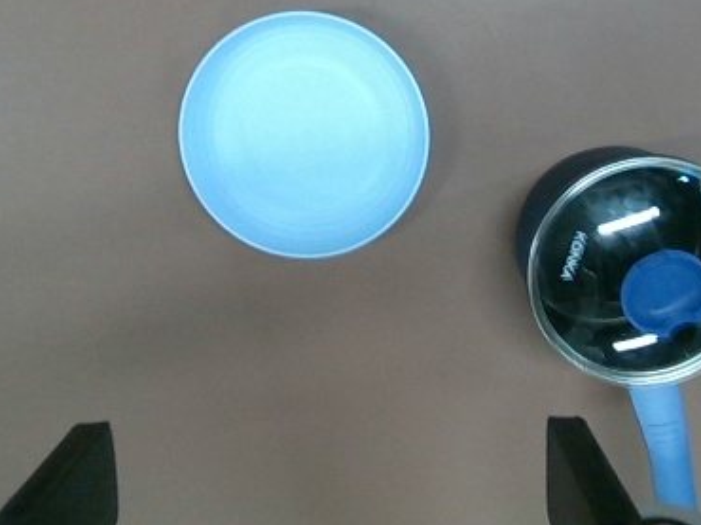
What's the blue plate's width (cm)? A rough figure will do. 20
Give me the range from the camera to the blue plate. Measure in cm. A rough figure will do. 60
